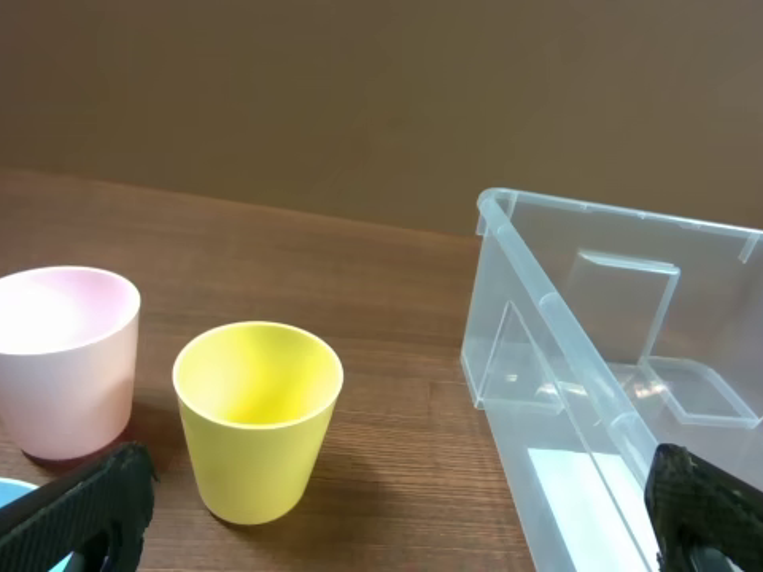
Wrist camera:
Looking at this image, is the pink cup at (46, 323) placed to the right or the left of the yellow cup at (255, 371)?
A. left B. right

A

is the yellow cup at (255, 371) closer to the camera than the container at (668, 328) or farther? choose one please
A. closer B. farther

A

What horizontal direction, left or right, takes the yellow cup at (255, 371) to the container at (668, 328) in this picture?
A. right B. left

A

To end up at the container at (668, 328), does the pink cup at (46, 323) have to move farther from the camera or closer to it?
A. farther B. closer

A

